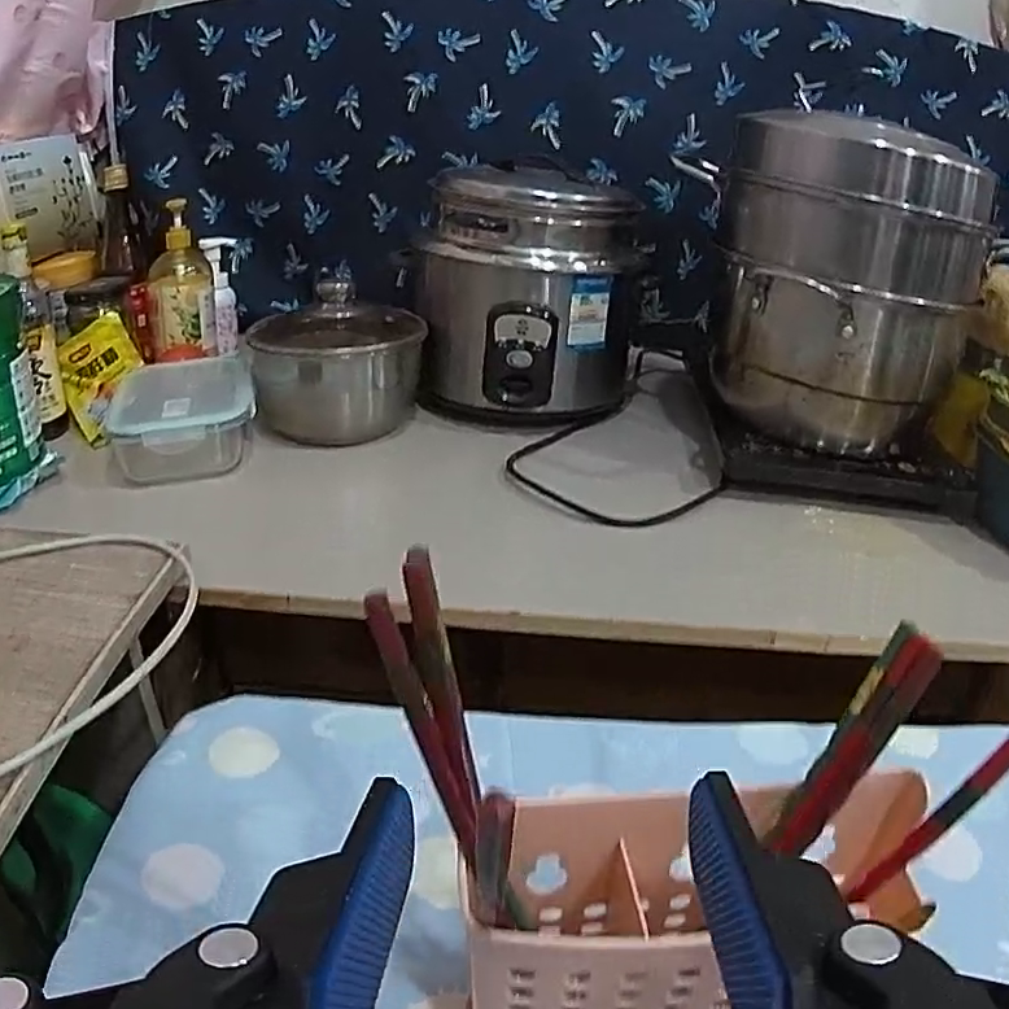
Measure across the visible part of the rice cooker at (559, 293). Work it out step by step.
Real size: about 23.5 cm
Edges: (416, 287), (640, 297)
Size in pixels = sqrt((640 - 416)^2 + (297 - 287)^2) = 224 px
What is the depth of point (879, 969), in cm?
7.1
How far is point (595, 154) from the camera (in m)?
0.91
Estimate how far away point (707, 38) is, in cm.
80.9
